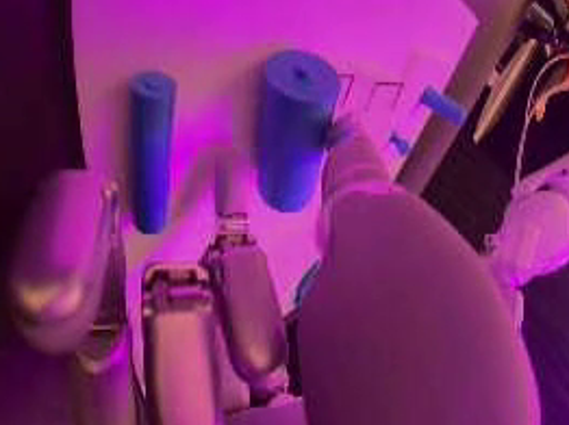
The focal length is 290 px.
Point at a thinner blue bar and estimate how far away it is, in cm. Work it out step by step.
Position in the image: (155, 146)
Edges: (152, 72), (152, 233)
Apparent span = 233 - 72 = 161 px
True span ~ 4.9 cm
Depth = focal length * true span / apparent span = 290 * 4.9 / 161 = 8.8 cm
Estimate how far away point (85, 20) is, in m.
0.062
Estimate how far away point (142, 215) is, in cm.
10.2
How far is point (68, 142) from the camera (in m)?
0.079
